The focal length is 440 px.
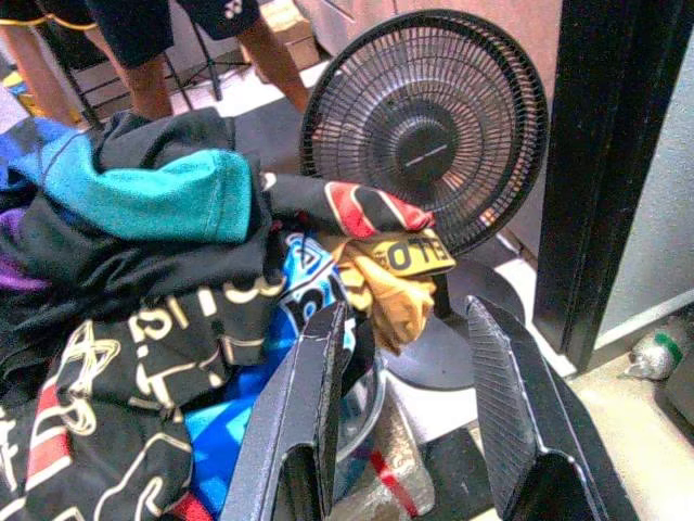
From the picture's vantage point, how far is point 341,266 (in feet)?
1.139

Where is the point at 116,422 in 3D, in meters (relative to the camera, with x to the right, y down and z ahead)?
(-0.130, 0.089, 0.246)

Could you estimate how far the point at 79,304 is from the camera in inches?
10.08

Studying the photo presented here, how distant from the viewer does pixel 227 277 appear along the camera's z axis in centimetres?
23.9

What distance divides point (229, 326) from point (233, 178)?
0.083 meters

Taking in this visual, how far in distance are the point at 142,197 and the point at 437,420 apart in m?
0.719

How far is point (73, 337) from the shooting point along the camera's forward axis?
0.259 meters

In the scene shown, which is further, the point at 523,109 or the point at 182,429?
the point at 523,109

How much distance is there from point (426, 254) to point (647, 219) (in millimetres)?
401

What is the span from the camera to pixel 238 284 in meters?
0.245

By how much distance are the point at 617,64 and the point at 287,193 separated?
0.392 m

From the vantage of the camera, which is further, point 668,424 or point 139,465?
point 668,424

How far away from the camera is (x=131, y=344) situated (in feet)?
0.832

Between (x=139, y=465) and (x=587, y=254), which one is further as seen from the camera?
(x=587, y=254)

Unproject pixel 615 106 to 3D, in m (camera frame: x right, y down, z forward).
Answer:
(0.296, -0.175, 0.483)

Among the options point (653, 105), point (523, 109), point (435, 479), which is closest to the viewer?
point (653, 105)

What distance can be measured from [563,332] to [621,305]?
0.114 meters

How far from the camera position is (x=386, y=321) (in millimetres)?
386

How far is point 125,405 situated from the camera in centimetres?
24.7

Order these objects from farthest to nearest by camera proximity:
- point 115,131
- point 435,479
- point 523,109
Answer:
point 435,479
point 523,109
point 115,131

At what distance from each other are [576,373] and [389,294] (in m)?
0.662

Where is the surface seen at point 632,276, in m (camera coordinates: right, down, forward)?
(0.435, 0.017, 0.669)

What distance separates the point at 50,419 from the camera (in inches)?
9.85
